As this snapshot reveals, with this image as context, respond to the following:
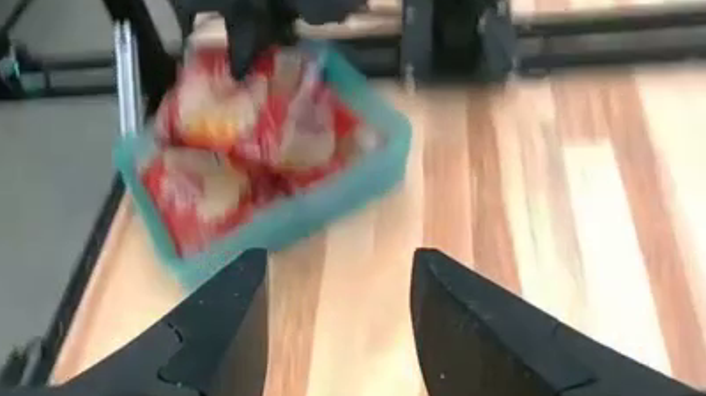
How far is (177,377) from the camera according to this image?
0.059 m

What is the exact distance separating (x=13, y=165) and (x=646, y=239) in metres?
2.138

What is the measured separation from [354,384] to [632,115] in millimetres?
384

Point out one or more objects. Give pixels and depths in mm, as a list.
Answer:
- tray (370, 163): 517 mm

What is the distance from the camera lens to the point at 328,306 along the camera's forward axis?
0.503 meters

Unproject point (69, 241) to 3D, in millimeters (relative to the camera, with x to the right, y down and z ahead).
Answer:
(-901, 139, 1742)

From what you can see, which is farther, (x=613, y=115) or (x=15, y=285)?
(x=15, y=285)

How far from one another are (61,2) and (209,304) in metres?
3.261

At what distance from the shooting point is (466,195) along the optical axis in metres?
0.562

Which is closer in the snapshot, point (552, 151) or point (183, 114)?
point (183, 114)

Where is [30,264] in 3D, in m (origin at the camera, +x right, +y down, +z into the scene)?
(-1.009, 0.210, 1.702)

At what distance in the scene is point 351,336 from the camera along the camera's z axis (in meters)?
0.484

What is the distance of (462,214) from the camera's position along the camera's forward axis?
0.547m

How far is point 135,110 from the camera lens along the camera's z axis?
2.065 ft

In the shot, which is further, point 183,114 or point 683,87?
point 683,87

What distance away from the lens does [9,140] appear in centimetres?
211.8

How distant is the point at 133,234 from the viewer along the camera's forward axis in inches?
22.80

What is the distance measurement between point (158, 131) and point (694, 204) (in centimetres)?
49.2
